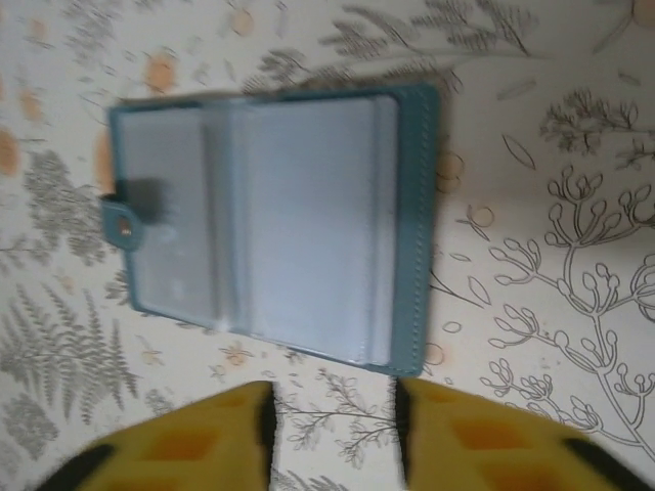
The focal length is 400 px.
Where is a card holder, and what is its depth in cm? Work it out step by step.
Pixel: (269, 219)
Edges: (262, 339), (272, 97)
Size in pixels = sqrt((272 - 262)^2 + (339 - 97)^2) = 242 px
True size: about 9.9 cm
Depth = focal length * true size / size in pixels = 400 * 9.9 / 242 = 16.4 cm
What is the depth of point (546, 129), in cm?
12.0
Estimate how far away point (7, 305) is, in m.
0.279
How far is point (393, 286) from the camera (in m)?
0.146
